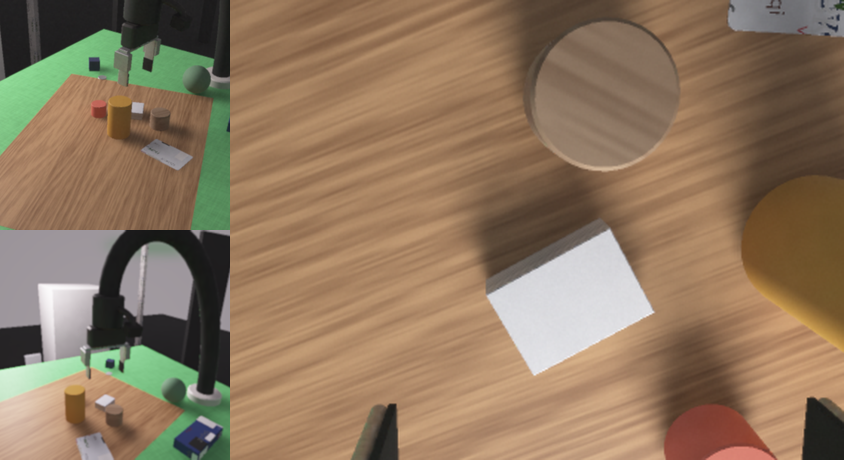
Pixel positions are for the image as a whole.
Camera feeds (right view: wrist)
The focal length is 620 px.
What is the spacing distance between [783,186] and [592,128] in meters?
0.078

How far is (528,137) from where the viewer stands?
203mm

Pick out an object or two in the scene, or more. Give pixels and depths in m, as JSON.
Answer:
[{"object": "cylinder", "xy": [602, 94], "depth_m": 0.168}, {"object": "block", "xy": [567, 296], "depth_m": 0.197}]

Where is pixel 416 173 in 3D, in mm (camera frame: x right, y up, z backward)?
(-39, 19, -202)

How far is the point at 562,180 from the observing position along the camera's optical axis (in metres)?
0.207

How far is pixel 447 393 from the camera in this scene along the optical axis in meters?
0.219

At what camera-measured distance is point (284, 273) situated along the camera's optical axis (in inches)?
8.08

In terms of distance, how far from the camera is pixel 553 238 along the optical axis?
0.210 m

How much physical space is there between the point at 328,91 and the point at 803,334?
181mm

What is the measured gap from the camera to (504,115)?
0.659ft

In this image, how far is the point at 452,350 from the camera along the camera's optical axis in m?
0.216

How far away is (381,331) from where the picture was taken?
21.2cm

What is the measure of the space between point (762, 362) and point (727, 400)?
0.019 m

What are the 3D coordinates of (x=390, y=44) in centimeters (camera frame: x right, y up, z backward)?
(-4.6, 5.8, -19.3)
